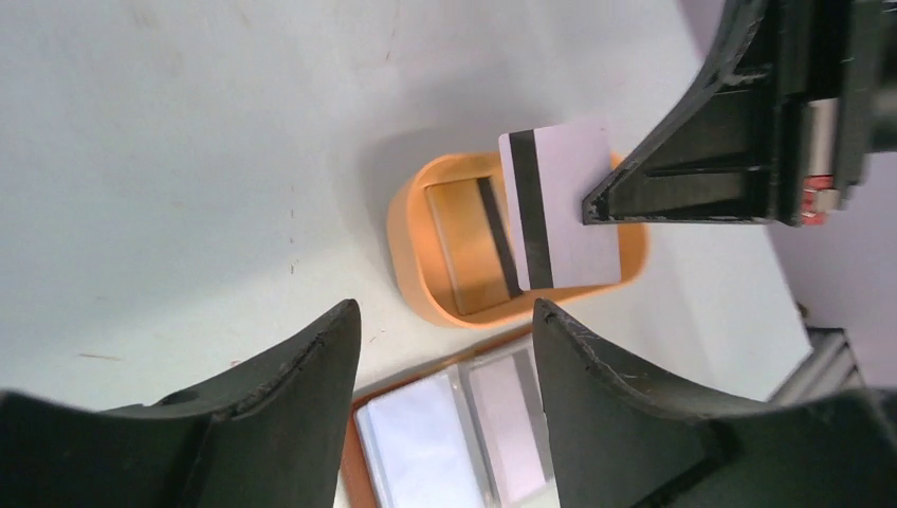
Relative to the gripper, the orange tray at (413, 242) is on the left.
From where the picture was taken, the orange tray at (413, 242) is about 247 millimetres away.
